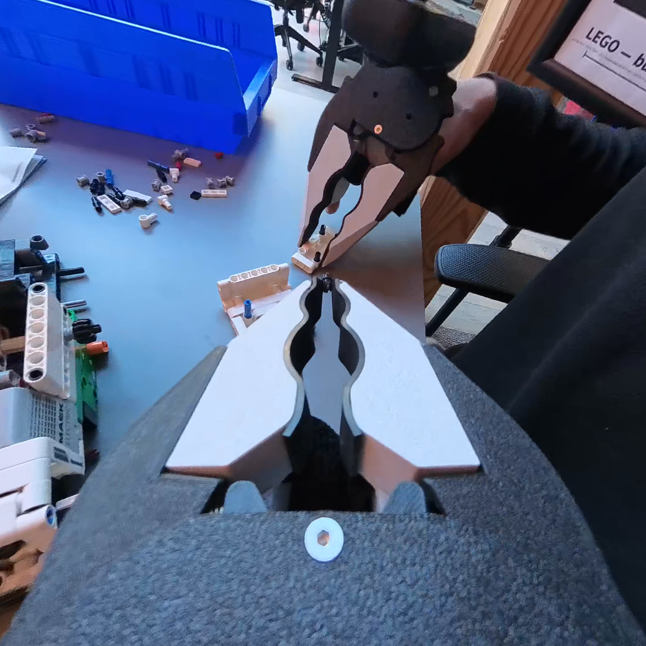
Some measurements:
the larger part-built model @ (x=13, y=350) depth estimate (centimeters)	15.7
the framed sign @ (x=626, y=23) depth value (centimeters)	36.5
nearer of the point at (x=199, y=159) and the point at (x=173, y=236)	point at (x=173, y=236)
